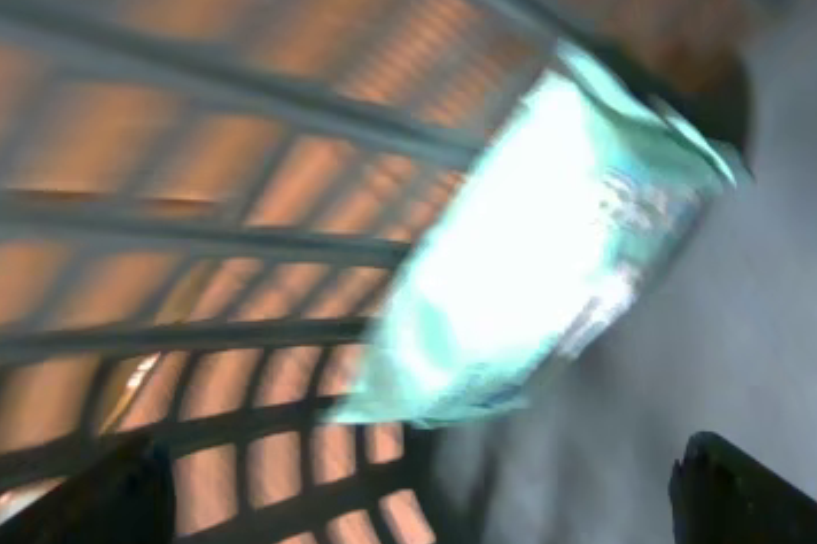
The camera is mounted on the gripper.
**After going 2 inches forward, am I still short of the teal packet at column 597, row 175?**
yes

**How much left-right adjustment before the fingers are lined up with the teal packet?**
1.7 inches to the right

